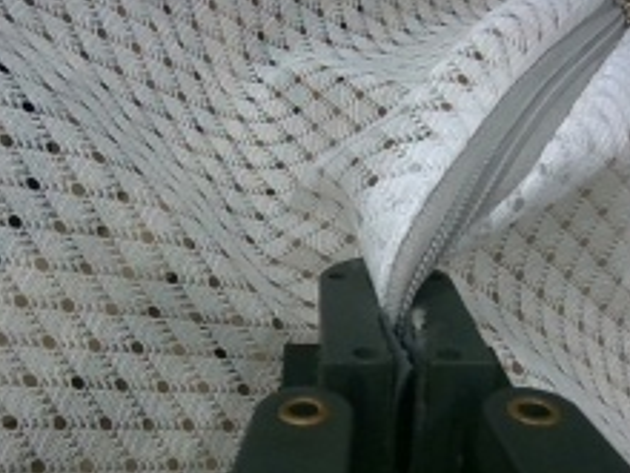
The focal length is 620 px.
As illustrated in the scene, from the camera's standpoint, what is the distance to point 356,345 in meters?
0.08

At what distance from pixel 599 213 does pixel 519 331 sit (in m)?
0.04

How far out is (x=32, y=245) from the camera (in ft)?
0.39

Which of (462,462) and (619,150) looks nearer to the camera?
(462,462)

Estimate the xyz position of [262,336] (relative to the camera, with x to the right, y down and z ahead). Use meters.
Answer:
(-0.012, 0.023, 0.144)

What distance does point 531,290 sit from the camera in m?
0.16

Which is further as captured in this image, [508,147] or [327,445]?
[508,147]

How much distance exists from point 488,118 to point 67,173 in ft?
0.27

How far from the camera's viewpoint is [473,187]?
0.349ft

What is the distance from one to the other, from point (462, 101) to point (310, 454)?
75 mm

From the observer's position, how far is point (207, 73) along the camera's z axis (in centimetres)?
16.7

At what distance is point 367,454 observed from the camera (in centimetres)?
8.0

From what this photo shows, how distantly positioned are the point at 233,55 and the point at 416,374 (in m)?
0.11

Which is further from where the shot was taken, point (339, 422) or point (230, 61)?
point (230, 61)

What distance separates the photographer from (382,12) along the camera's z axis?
18.3 cm

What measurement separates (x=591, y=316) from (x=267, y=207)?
0.09 meters

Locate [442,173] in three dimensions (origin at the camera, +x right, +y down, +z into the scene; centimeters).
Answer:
(2.1, -1.0, 10.2)

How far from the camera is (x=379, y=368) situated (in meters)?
0.08

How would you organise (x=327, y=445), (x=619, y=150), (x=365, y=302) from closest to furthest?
(x=327, y=445) < (x=365, y=302) < (x=619, y=150)

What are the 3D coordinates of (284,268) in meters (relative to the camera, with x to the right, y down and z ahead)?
(-0.007, 0.008, 0.150)

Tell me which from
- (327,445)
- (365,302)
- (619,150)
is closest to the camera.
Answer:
(327,445)

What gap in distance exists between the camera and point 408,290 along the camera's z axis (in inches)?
3.79
